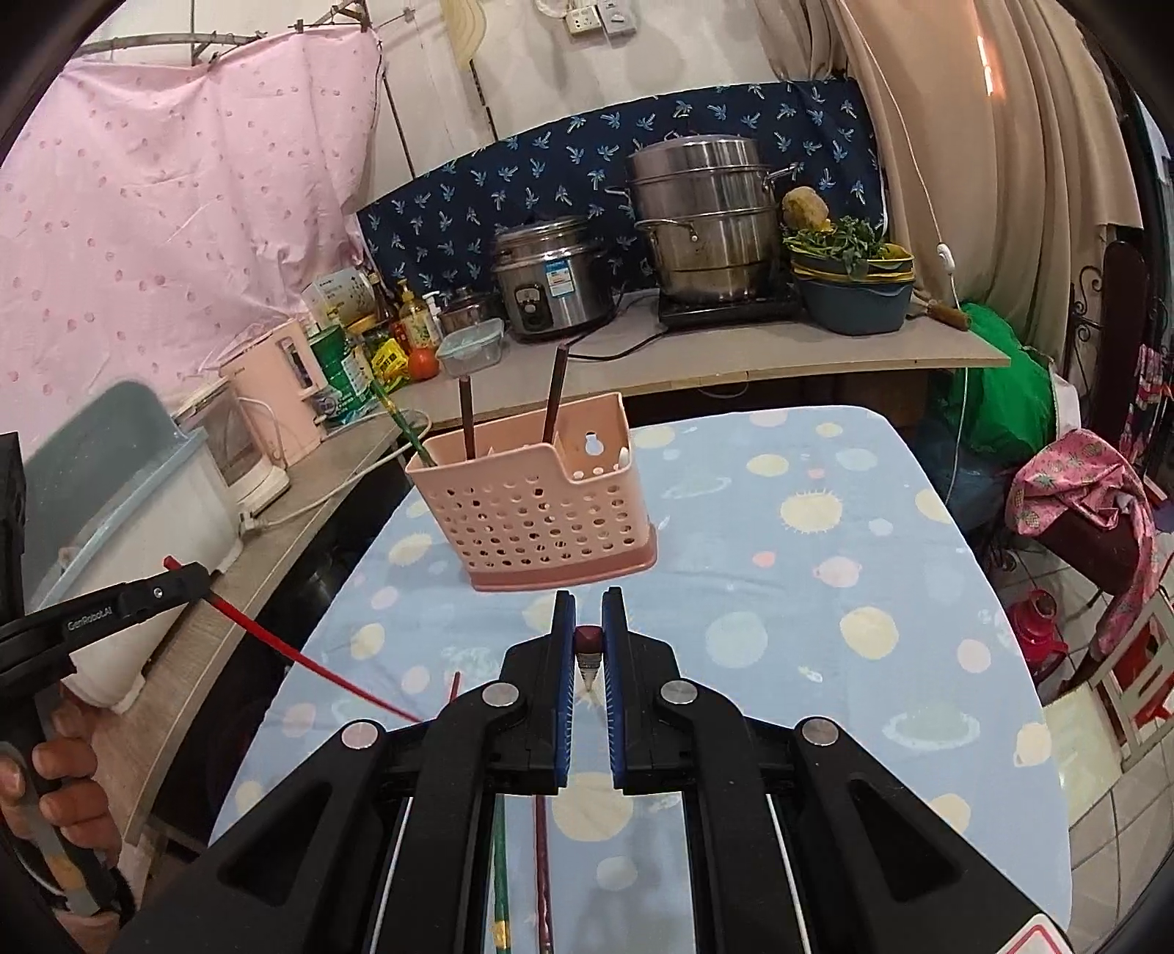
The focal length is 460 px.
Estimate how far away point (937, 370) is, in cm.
67.8
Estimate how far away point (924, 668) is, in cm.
23.9
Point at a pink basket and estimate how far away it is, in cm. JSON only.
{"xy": [539, 505], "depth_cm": 36.9}
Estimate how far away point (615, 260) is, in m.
1.121
